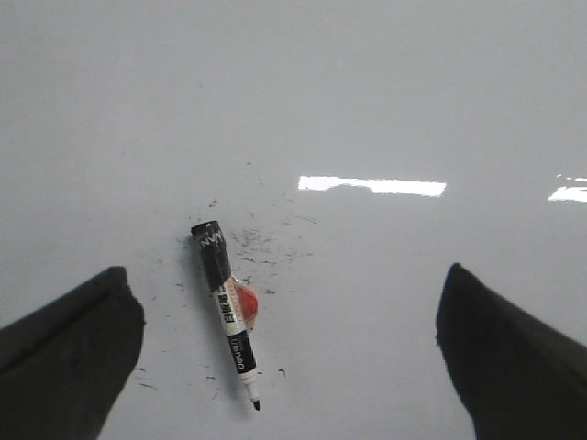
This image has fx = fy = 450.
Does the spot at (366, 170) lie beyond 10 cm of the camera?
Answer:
Yes.
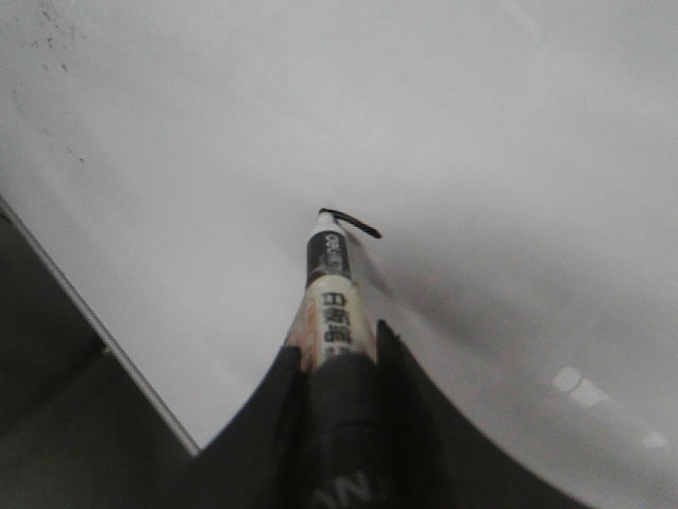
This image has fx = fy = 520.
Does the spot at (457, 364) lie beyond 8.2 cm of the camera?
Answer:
Yes.
